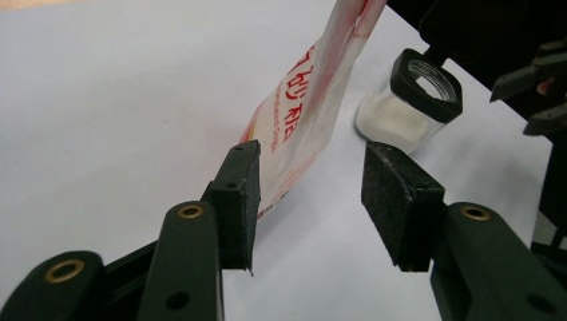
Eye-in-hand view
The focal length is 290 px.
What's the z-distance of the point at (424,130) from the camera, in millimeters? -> Around 289mm.
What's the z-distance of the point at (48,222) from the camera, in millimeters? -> Around 178mm.
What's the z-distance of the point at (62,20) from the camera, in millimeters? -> Around 261mm.
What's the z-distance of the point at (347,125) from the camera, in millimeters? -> Around 328mm.
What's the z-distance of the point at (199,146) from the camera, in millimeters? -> Around 244mm.
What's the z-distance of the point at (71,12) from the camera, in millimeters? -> Around 270mm.
